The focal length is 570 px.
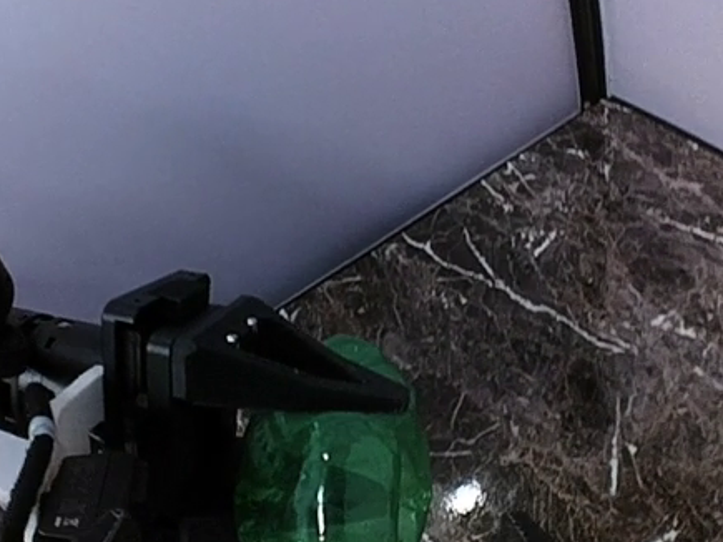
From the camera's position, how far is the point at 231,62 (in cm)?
49.1

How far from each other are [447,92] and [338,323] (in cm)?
29.4

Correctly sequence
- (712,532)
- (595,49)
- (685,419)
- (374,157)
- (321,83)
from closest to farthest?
1. (712,532)
2. (685,419)
3. (321,83)
4. (374,157)
5. (595,49)

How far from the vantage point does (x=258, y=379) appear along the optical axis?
176 mm

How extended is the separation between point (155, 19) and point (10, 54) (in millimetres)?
129

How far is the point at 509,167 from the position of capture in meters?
0.667

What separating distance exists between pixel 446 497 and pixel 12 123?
47.9 centimetres

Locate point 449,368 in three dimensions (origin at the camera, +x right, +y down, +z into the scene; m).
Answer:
(0.080, 0.088, 0.509)

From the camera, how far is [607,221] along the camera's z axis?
0.565m

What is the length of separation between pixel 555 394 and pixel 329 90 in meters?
0.363

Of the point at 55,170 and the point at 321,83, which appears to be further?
the point at 321,83

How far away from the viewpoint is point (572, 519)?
1.261 ft

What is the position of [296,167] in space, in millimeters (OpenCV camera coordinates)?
(-68, -109, 588)

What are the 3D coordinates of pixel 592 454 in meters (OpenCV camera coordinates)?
(0.185, 0.145, 0.413)

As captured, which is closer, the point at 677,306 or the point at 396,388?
the point at 396,388

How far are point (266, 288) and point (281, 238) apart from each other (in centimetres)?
6.5

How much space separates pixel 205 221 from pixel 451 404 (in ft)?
0.991

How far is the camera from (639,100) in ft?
2.261

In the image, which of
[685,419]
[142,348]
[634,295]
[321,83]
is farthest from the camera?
[321,83]

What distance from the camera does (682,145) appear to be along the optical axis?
60.2 centimetres

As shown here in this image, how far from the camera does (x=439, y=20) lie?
0.578 meters

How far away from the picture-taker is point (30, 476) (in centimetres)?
12.0

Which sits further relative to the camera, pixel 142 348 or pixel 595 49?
pixel 595 49
